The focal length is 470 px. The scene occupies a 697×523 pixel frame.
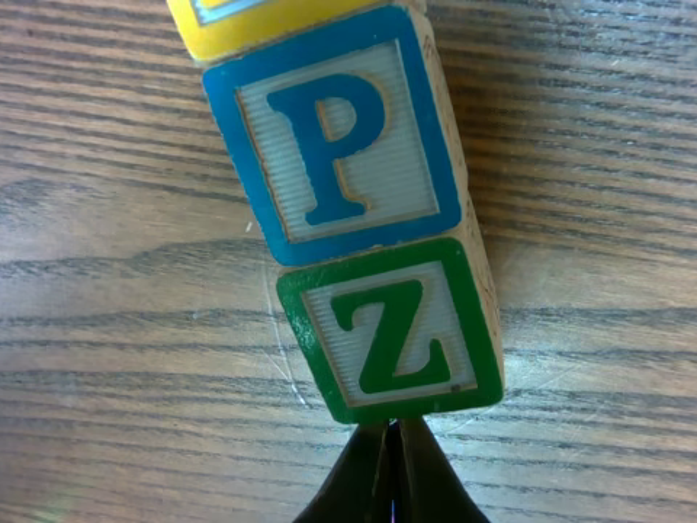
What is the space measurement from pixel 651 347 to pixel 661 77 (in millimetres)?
54

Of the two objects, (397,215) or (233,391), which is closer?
(397,215)

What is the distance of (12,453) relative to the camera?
0.524 feet

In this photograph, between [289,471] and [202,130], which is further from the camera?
[289,471]

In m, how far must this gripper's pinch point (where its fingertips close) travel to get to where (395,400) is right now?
0.020

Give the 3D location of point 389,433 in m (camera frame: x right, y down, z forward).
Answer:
(0.007, 0.030, 0.081)

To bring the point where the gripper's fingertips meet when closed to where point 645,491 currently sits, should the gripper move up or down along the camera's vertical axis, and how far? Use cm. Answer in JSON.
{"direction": "down", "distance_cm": 2.2}

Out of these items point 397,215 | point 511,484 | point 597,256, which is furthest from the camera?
point 511,484

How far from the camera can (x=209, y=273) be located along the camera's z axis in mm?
114

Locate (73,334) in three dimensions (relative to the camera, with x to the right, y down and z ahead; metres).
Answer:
(-0.073, 0.020, 0.133)

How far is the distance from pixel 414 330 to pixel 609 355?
0.053m

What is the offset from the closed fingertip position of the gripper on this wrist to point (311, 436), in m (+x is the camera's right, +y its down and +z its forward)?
(-0.018, 0.012, 0.032)

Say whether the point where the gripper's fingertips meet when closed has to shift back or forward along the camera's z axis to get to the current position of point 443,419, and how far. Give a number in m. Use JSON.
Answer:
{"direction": "forward", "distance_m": 0.020}

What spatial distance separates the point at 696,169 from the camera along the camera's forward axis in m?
0.079

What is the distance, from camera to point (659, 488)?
0.107m

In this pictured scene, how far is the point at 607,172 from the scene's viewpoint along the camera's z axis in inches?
3.28

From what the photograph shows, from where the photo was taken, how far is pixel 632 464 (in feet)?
0.348

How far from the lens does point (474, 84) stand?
84 mm

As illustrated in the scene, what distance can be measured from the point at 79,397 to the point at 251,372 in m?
0.057

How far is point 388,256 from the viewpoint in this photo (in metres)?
0.069

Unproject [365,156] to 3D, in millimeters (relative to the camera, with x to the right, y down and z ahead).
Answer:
(2, -14, 64)

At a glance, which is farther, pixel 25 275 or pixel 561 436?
pixel 25 275

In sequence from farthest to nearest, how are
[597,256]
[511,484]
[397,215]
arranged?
[511,484], [597,256], [397,215]

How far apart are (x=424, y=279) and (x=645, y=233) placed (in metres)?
0.050

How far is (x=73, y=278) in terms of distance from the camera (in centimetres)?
12.5
